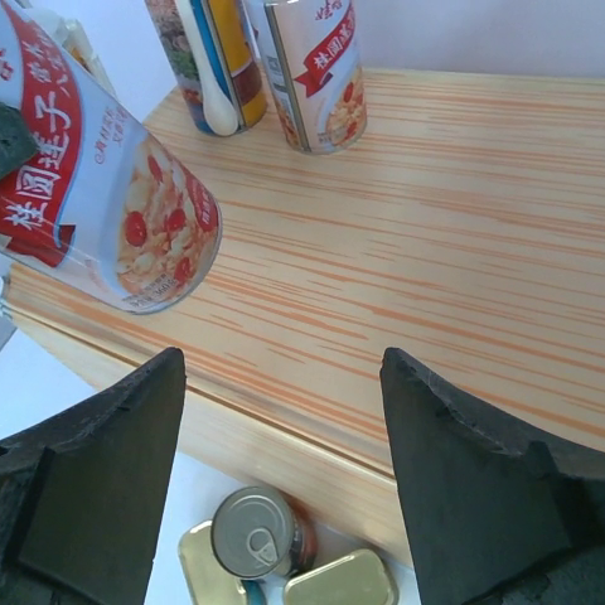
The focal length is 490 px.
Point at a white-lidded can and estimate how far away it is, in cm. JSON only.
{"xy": [304, 37], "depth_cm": 29.3}
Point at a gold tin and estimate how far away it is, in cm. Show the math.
Location: (357, 579)
Opposite edges: (294, 577), (391, 577)
Apparent size = 391 - 294 = 97 px
Actual size ≈ 8.6 cm
Distance from the camera = focal length × actual size / apparent size = 490 × 8.6 / 97 = 43.4 cm
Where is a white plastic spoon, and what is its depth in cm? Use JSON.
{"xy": [221, 112], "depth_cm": 37.1}
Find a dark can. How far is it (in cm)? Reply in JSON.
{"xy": [262, 535], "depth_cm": 41.9}
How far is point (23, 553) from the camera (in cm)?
6.0
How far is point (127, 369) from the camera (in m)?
0.295
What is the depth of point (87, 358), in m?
0.334
